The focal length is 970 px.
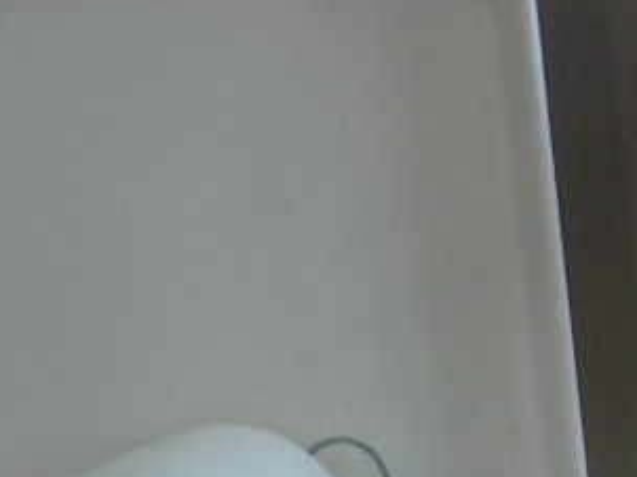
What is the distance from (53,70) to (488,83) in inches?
3.78

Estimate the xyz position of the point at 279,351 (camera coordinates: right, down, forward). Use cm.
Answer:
(-0.9, 2.5, 21.4)

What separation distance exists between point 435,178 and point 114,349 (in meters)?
0.080

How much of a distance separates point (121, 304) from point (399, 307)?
6.2 cm

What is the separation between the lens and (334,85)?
0.212 m

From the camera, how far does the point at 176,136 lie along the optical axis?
214mm

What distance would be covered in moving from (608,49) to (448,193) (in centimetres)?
4.5

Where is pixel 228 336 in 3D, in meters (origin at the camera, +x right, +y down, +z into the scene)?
(-0.020, 0.022, 0.215)

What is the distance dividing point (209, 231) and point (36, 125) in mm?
46

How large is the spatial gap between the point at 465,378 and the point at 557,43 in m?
0.074

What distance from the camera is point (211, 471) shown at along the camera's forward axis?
0.665ft

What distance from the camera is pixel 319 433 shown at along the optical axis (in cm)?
21.4

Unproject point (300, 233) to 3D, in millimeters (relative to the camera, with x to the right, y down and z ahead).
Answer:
(-4, -1, 213)

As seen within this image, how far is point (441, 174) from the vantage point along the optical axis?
211 mm

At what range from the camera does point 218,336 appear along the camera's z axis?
0.706 ft

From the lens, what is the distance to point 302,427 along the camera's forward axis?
0.214 metres

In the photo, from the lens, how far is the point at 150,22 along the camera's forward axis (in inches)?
8.43

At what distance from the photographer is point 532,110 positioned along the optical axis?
204mm
